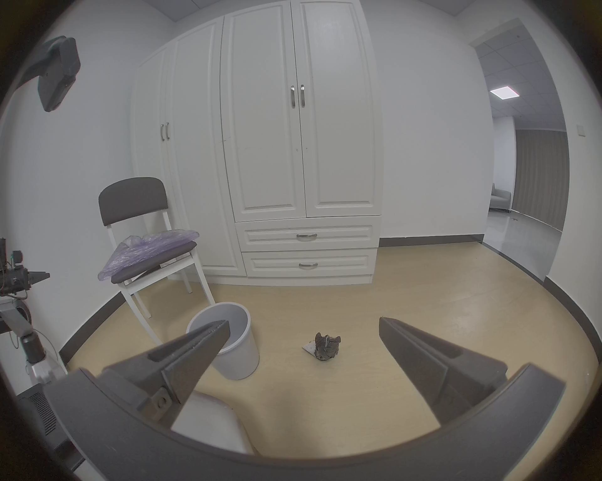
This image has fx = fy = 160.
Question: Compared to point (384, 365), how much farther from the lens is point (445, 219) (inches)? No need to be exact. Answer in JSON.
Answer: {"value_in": 32}

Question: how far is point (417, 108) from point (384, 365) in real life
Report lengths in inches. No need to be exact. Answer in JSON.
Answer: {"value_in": 71}

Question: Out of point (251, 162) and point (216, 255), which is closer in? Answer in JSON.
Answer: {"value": "point (251, 162)"}

